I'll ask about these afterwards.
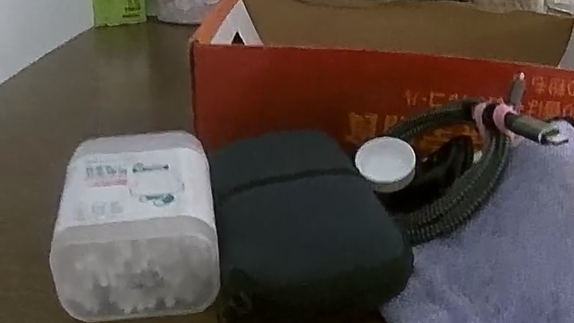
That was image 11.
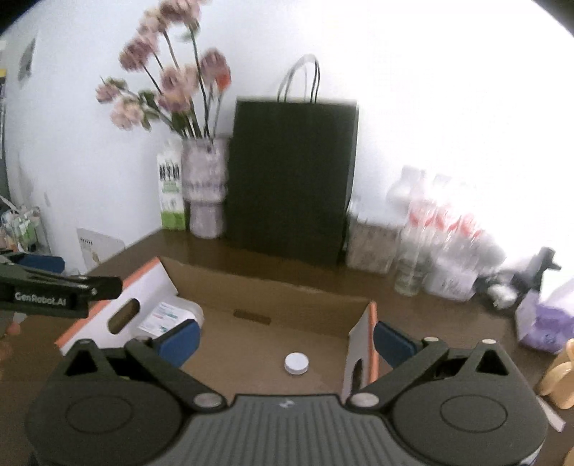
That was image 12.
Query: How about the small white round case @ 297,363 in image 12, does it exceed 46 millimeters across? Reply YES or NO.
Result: NO.
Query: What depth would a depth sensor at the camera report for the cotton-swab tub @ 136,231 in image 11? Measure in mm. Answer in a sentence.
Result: The depth of the cotton-swab tub @ 136,231 in image 11 is 216 millimeters.
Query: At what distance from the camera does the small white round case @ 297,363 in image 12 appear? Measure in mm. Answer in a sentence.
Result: The distance from the camera to the small white round case @ 297,363 in image 12 comes out to 312 millimeters.
